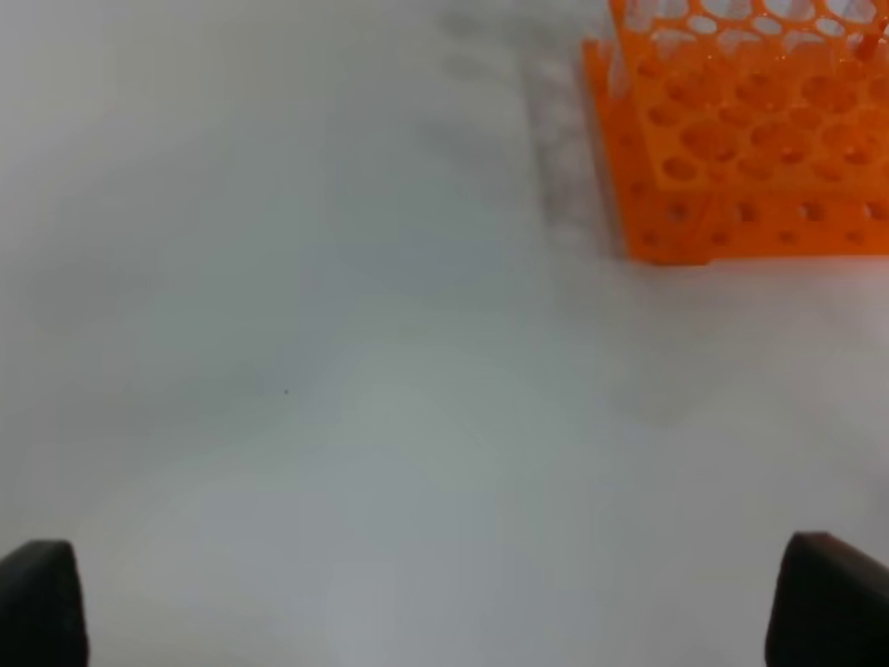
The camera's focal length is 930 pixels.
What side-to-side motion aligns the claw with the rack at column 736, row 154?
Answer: 148 millimeters to the right
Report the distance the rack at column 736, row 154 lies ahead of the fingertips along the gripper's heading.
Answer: 326 millimeters
